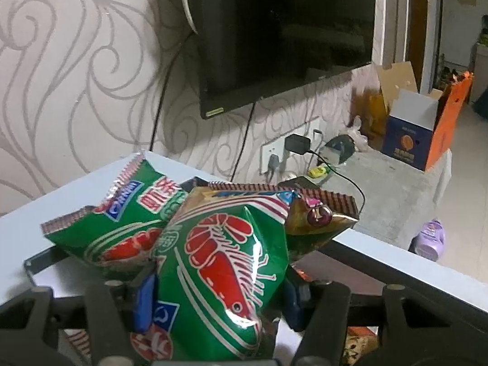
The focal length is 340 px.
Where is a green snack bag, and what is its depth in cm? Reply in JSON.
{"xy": [113, 235], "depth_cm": 20.2}
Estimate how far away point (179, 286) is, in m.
0.11
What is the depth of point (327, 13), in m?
0.79
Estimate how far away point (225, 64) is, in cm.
58.0
